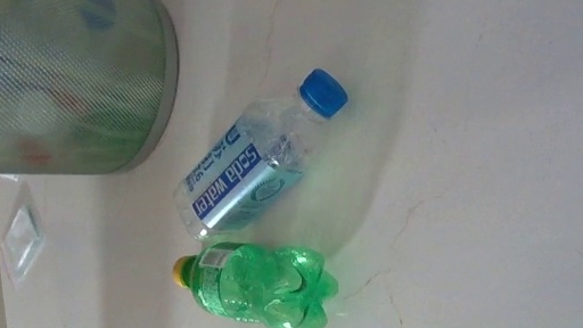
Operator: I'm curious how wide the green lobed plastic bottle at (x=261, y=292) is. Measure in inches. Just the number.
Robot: 2.2
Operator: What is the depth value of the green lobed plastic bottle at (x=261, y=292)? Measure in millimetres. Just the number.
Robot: 311
